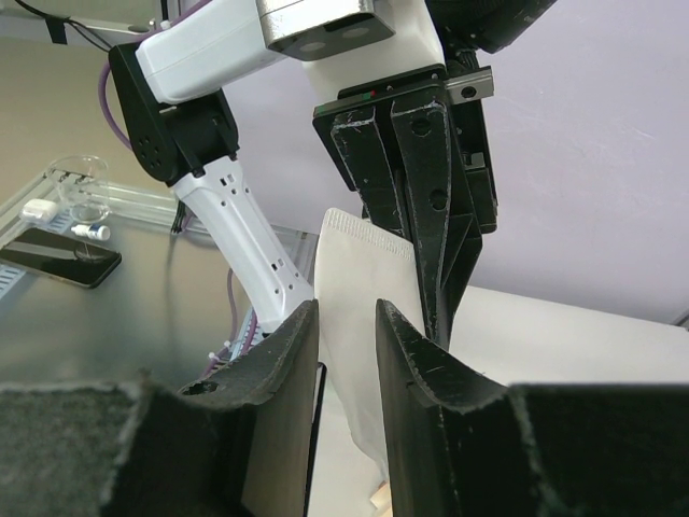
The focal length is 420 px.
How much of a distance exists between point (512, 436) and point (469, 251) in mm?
208

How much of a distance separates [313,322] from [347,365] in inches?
1.92

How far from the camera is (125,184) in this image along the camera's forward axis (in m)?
0.783

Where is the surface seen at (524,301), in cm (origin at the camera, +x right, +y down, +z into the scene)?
(33.1, 7.6, 79.2)

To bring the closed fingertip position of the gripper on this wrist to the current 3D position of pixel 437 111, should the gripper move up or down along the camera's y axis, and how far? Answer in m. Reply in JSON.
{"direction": "up", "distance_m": 0.076}

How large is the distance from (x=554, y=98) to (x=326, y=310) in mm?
594

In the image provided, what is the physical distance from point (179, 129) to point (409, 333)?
372 millimetres

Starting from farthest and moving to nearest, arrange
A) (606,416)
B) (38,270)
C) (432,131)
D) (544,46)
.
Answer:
(38,270), (544,46), (432,131), (606,416)

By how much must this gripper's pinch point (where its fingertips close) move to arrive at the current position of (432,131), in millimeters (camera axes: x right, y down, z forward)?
(35, -70, 23)

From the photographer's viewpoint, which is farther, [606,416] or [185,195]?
[185,195]

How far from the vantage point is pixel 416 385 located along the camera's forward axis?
0.076 meters

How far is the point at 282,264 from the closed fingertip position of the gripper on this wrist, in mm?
333

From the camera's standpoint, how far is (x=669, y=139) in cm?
62.1

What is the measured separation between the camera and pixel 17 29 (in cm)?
55.2

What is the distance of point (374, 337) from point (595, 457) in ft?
0.477

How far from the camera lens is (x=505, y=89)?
0.601 meters

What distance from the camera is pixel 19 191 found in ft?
2.415

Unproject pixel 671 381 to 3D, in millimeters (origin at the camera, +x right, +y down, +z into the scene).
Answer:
(556, 209, 719)

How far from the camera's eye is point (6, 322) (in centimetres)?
56.4

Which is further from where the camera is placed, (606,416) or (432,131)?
(432,131)

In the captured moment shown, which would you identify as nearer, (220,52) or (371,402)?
(371,402)

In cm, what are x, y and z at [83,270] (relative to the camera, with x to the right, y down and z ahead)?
(-40.7, 1.5, 63.8)

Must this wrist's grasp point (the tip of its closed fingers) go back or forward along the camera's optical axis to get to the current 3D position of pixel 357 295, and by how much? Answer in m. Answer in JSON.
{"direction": "forward", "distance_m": 0.019}

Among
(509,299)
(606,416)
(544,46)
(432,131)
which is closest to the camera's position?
(606,416)

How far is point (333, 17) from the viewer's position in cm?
14.4

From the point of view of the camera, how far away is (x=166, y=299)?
639 millimetres

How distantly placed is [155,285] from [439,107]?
603 mm
